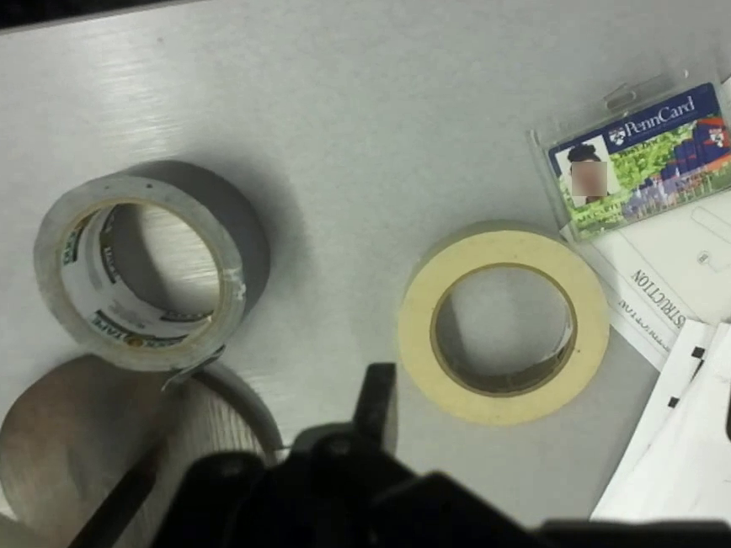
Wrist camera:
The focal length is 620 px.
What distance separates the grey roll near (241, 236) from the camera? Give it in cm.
31 centimetres

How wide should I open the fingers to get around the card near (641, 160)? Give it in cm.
6 centimetres

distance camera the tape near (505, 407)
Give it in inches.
14 inches

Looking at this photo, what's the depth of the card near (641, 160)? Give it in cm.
32 centimetres

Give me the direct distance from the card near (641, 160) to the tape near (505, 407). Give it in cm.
16 centimetres

